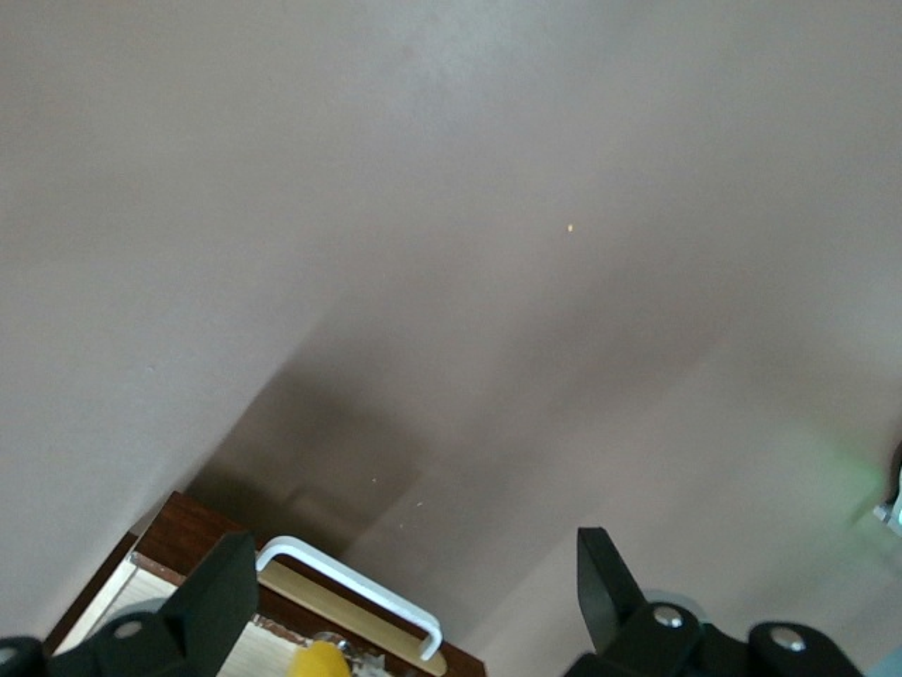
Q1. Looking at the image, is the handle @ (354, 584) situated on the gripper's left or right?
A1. Left

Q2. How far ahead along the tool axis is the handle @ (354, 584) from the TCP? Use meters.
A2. Roughly 0.242 m

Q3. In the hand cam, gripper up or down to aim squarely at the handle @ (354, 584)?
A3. Down

